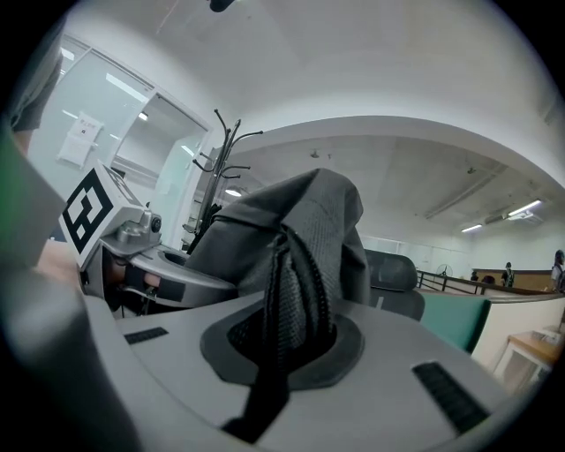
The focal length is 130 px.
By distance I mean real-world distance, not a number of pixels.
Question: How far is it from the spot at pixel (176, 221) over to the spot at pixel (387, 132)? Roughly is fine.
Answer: A string stretched from the spot at pixel (176, 221) to the spot at pixel (387, 132) would measure 235 centimeters.

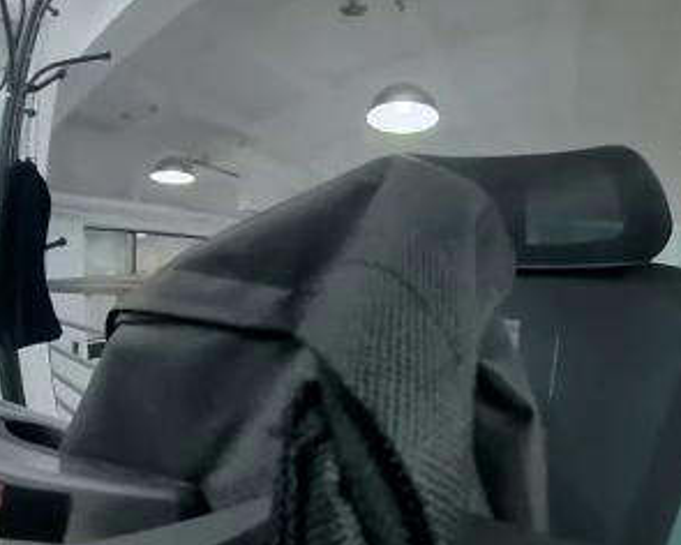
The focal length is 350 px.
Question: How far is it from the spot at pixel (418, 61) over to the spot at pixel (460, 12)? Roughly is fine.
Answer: A string stretched from the spot at pixel (418, 61) to the spot at pixel (460, 12) would measure 71 centimeters.

